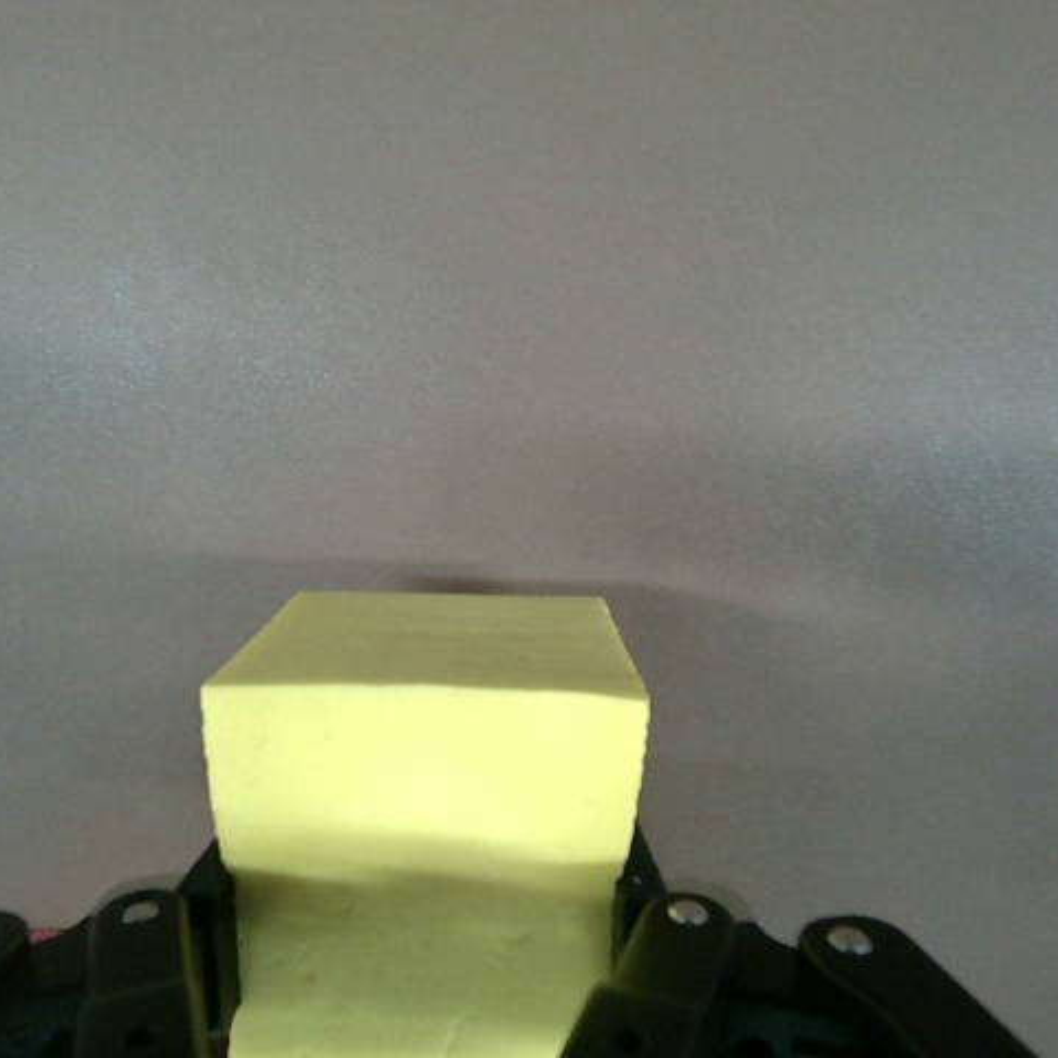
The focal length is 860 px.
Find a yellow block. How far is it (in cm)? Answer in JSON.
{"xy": [426, 759], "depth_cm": 11.9}
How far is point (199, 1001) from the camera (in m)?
0.09
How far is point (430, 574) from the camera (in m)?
0.22
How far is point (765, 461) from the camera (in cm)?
21.3
